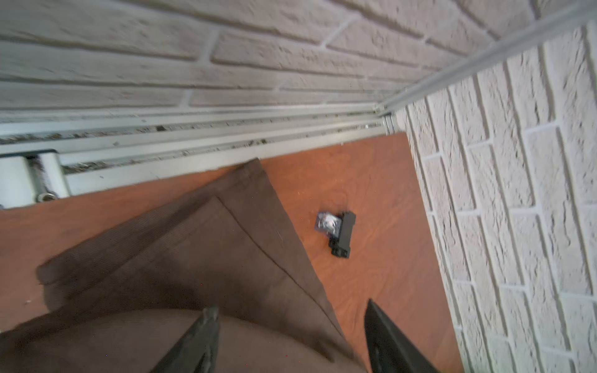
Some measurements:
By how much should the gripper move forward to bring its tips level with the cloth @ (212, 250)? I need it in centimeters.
Approx. 11.1 centimetres.

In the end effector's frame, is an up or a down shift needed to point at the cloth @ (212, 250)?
Down.

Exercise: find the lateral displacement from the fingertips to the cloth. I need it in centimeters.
8.8 centimetres left.

